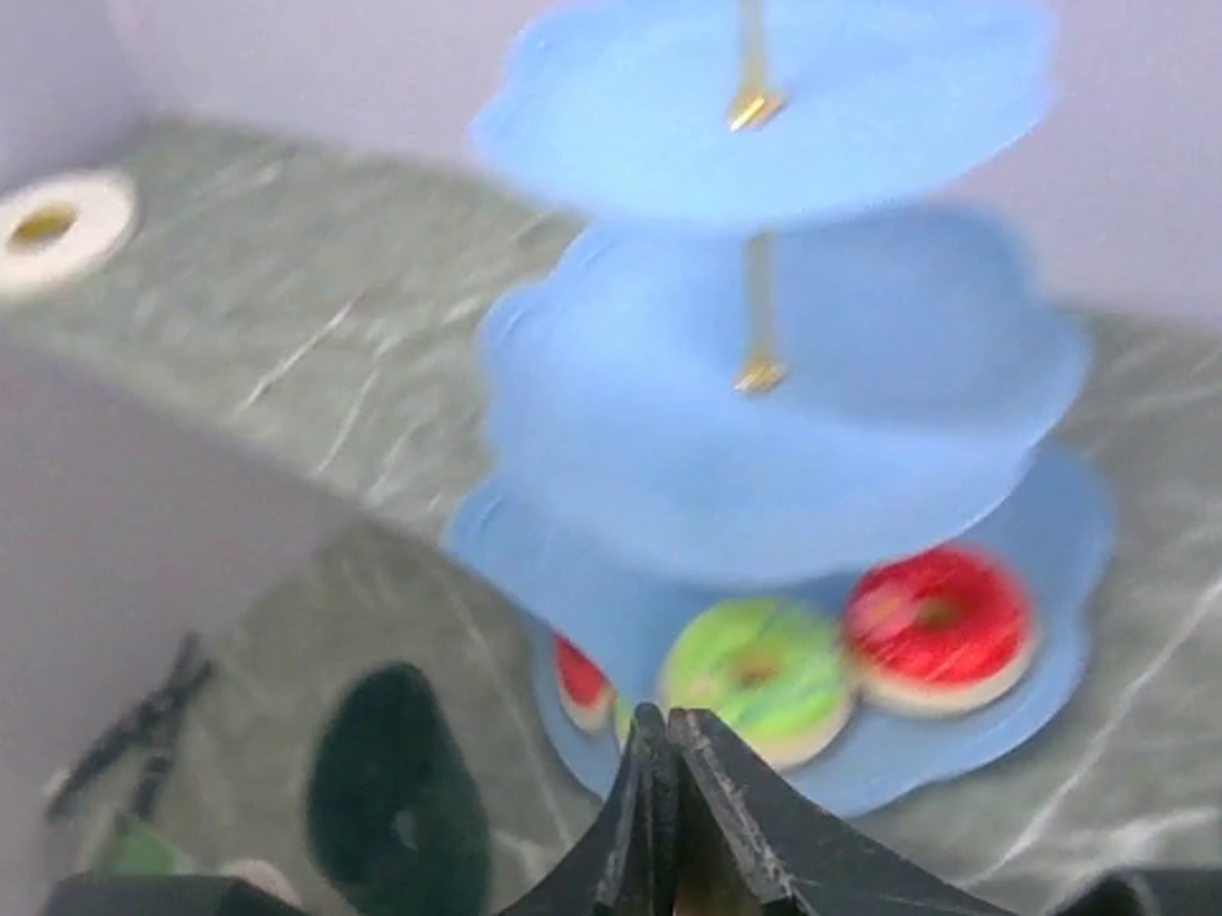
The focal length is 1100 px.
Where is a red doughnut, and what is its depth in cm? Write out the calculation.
Location: (937, 611)
Endpoints: (853, 661), (1029, 605)
Span in pixels = sqrt((1029 - 853)^2 + (661 - 605)^2) = 185 px
Physical span ≈ 6.6 cm
Depth = focal length * physical span / span in pixels = 1100 * 6.6 / 185 = 39.2 cm
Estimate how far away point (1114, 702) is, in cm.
40.5
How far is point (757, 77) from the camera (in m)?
0.31
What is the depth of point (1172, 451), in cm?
47.2
